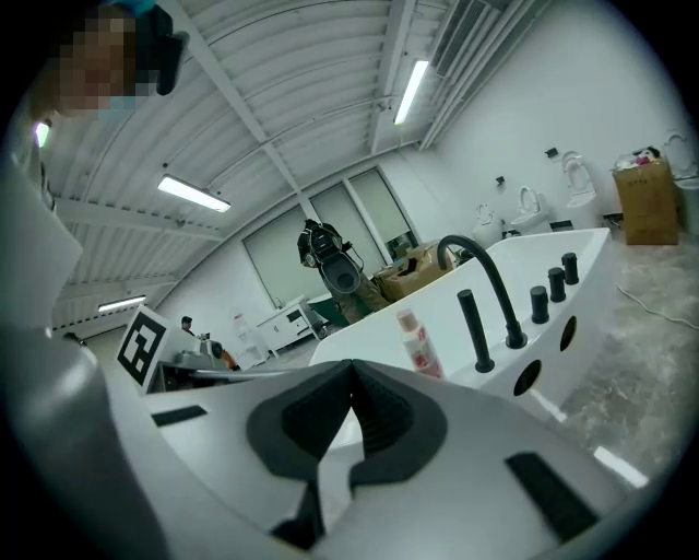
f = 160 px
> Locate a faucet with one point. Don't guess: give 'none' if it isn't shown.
499,287
